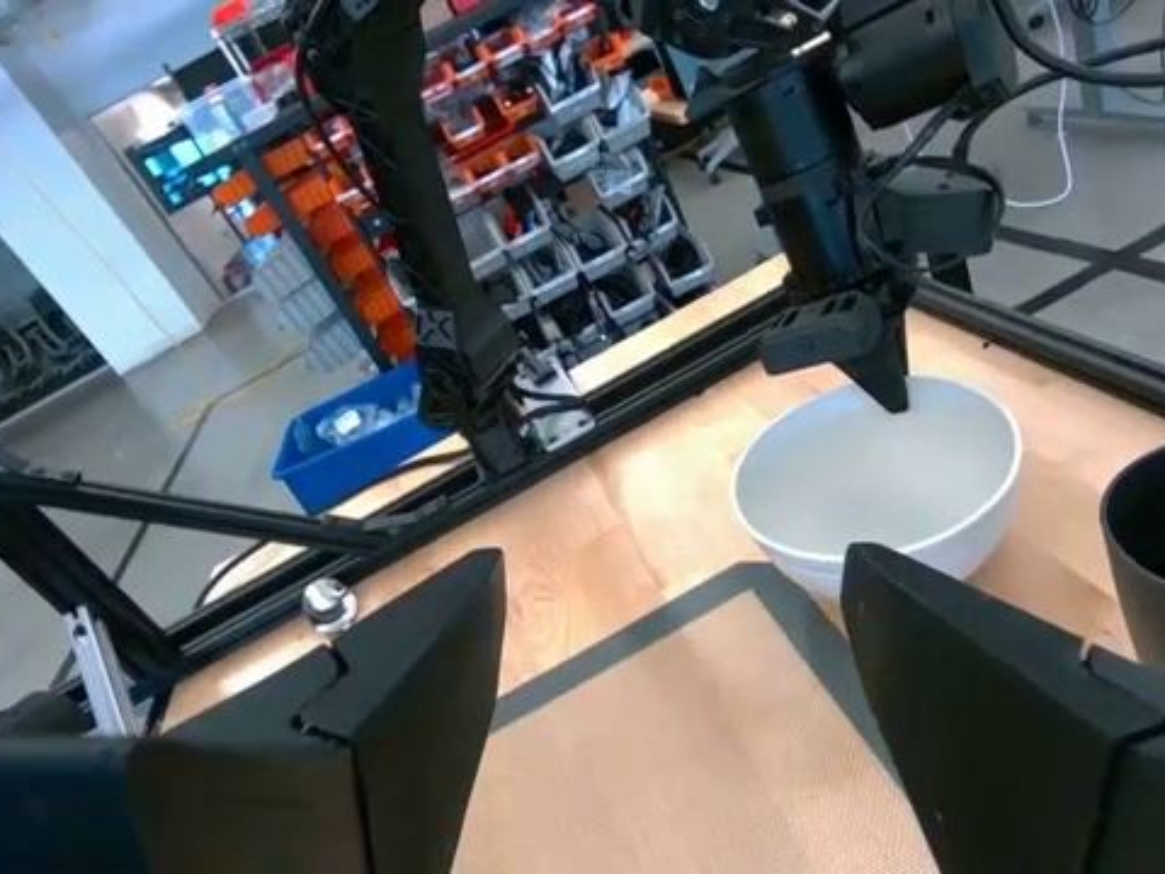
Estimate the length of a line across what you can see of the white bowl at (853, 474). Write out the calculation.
Actual size: about 14.5 cm
Edges: (736, 507), (1017, 464)
Size in the image = sqrt((1017 - 736)^2 + (507 - 464)^2) = 284 px
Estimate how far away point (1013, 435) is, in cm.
39.5
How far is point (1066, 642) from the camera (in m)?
0.074
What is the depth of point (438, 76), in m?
2.047
